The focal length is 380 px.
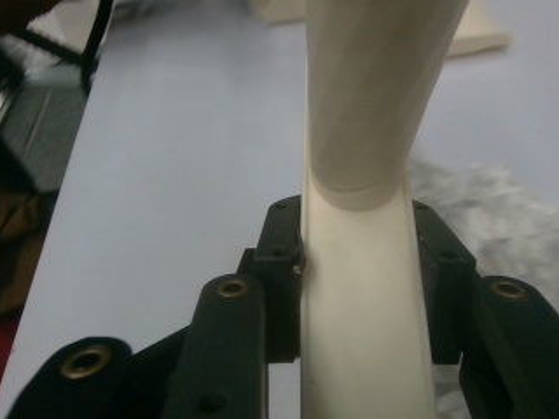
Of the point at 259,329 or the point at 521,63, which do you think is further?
the point at 521,63

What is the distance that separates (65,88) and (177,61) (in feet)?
4.312

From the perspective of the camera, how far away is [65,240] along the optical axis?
23.4 centimetres

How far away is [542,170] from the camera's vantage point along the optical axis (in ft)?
0.701

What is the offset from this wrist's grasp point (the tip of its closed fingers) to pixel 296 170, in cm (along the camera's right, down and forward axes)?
(-0.7, -3.1, 12.5)

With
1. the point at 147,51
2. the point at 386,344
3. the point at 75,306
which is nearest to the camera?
the point at 386,344

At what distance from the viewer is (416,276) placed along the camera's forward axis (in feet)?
0.261

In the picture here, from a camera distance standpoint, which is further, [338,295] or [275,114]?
[275,114]

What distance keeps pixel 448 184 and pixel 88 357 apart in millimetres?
205

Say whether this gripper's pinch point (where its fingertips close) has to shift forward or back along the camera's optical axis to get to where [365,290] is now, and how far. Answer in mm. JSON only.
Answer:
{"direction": "back", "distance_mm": 32}

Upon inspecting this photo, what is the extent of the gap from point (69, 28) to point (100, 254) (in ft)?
5.018

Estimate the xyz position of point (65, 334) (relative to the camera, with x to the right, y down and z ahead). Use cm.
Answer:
(-10.9, 6.4, 20.4)

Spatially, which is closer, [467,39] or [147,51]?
[467,39]

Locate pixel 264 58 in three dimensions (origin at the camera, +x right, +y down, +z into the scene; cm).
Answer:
(-1.1, -11.7, 29.6)

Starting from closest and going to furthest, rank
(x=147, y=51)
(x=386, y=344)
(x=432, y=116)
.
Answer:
(x=386, y=344) → (x=432, y=116) → (x=147, y=51)

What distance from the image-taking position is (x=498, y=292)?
0.218 feet

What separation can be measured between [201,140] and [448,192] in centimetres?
16.1

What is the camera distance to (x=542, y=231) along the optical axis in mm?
194

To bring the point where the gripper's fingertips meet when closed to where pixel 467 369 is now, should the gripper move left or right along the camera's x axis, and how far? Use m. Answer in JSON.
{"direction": "right", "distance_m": 0.018}

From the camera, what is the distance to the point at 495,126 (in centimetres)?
23.5

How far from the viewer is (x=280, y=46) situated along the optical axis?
0.301 m

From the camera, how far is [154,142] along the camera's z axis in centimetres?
26.5

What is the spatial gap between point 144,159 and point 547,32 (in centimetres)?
31.4

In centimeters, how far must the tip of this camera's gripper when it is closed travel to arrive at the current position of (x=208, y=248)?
12.1

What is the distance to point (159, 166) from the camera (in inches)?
9.99

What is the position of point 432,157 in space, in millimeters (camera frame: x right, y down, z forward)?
(95, -32, 228)

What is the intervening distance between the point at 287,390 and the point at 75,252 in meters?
0.145
